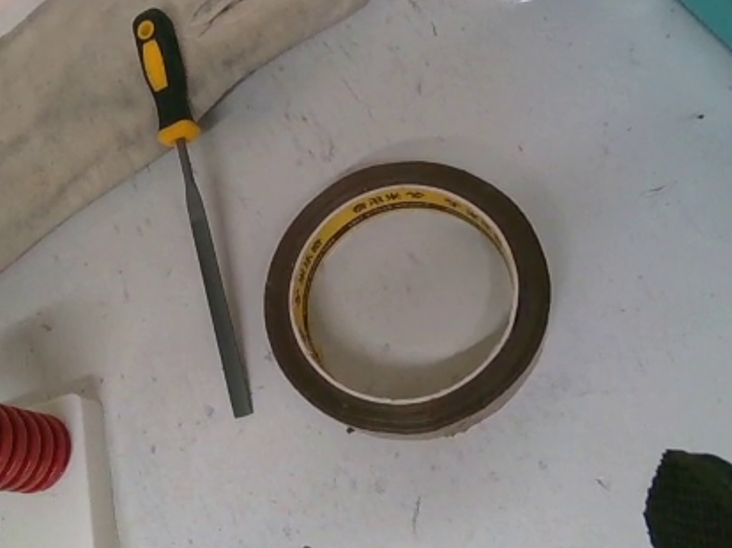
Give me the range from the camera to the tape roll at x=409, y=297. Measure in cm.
around 26.1 centimeters
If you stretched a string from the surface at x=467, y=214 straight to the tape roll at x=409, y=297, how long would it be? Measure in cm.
around 3.7 centimeters
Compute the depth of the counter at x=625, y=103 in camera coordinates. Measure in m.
around 0.269 meters
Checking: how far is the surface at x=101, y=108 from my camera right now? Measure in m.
around 0.295 meters
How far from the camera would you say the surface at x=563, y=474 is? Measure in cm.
around 23.0 centimeters
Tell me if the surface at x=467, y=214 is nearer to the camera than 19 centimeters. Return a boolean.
false
